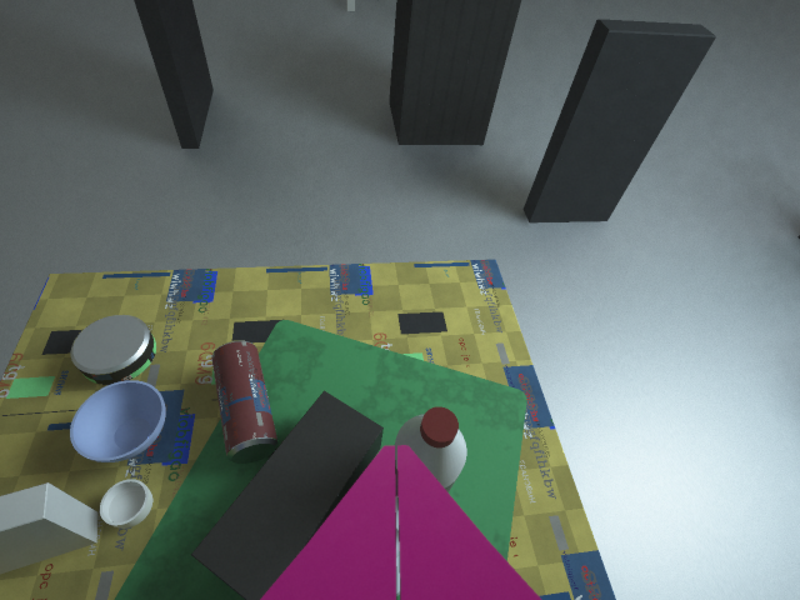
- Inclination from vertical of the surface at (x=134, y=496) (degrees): 90
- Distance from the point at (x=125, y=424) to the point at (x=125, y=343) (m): 0.096
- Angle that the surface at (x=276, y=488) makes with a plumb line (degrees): 90
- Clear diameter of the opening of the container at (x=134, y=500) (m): 0.039
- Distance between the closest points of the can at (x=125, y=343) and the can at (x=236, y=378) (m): 0.080
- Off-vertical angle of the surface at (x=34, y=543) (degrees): 0
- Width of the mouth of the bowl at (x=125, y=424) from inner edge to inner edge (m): 0.084
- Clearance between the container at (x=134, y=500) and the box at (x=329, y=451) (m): 0.083
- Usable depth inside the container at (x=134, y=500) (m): 0.014
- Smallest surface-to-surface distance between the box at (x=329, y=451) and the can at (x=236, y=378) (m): 0.015
